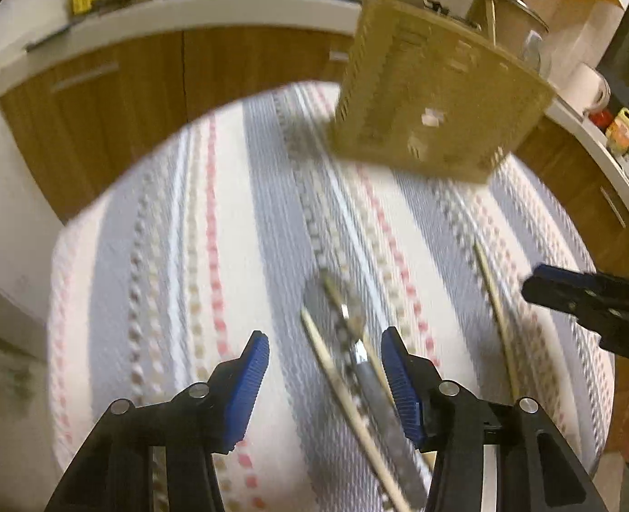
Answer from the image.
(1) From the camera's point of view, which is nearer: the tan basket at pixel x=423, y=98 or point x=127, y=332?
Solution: Point x=127, y=332.
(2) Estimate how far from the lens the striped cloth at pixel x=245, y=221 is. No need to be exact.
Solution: 19 cm.
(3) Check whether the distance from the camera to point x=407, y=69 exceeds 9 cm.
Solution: Yes.
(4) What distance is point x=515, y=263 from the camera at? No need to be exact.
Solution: 22 cm.
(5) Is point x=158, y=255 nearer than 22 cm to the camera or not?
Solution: Yes.
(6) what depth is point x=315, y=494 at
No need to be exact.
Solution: 11 cm.
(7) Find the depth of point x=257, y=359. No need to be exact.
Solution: 11 cm.
